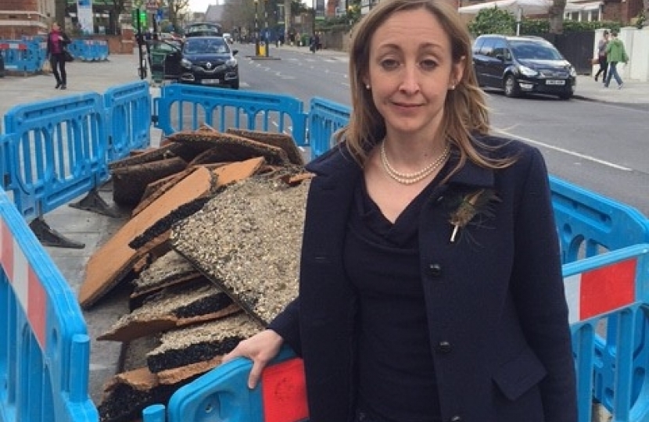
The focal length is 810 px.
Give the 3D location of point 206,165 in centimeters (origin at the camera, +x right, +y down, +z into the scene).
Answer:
(-101, -39, 689)

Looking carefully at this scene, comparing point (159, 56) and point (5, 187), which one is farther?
point (159, 56)

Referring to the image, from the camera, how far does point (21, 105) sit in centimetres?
624

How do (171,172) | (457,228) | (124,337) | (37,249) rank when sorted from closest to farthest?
1. (457,228)
2. (37,249)
3. (124,337)
4. (171,172)

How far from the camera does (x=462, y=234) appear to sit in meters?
1.72

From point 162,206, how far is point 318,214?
4.27 metres

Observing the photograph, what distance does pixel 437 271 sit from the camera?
169cm

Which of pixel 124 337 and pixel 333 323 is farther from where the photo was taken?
pixel 124 337

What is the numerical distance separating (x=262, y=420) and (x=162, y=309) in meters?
2.38

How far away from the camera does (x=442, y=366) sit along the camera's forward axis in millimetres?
1718

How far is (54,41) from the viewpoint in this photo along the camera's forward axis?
78.4ft

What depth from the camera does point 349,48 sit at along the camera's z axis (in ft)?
6.35

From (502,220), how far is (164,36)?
184 feet

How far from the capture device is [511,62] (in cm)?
2361

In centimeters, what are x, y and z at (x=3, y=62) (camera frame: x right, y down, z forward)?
(-1098, -510, 2762)

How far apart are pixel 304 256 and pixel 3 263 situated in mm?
1556

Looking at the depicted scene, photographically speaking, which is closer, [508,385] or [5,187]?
[508,385]

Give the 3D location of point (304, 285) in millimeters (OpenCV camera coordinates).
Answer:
(-46, 171, 1853)

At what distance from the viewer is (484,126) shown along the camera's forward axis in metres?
1.89

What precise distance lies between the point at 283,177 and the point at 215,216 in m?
1.09

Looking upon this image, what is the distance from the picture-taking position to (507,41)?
79.6ft

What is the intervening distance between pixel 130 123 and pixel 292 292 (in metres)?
5.54

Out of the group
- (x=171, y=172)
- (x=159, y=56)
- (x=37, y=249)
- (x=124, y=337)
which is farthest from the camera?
(x=159, y=56)
